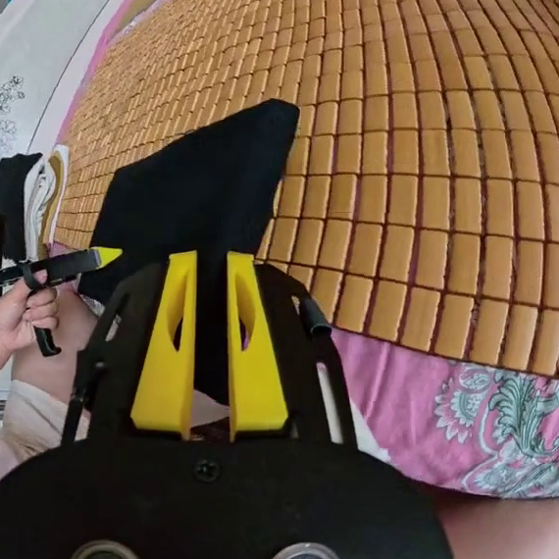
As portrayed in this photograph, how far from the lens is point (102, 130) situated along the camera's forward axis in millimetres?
583

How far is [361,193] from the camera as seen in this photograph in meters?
0.24

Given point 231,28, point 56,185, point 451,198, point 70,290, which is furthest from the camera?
point 56,185

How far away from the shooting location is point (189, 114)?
0.38m

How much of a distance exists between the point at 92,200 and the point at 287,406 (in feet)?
2.12

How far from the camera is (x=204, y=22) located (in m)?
0.43

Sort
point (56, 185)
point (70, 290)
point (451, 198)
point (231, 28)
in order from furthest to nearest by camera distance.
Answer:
point (56, 185)
point (70, 290)
point (231, 28)
point (451, 198)

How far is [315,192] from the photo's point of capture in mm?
262

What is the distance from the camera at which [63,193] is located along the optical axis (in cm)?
65.8

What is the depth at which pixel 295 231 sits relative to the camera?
0.27 meters

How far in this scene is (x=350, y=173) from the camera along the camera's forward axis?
9.78 inches

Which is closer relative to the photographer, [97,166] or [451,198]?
[451,198]

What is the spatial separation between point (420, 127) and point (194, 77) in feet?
1.32

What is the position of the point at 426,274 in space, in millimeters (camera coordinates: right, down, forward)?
(115, -2, 206)

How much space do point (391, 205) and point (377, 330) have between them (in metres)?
0.10

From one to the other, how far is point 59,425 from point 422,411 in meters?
0.47

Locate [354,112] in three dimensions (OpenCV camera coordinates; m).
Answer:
(0.085, -0.166, 0.251)

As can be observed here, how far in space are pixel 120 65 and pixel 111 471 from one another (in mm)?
1094

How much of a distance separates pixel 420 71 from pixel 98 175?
0.65 m

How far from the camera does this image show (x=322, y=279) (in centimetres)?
24.6

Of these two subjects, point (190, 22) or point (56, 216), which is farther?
point (56, 216)

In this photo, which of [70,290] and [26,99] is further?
[26,99]

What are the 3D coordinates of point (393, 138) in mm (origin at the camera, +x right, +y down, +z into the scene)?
(112, -124, 230)
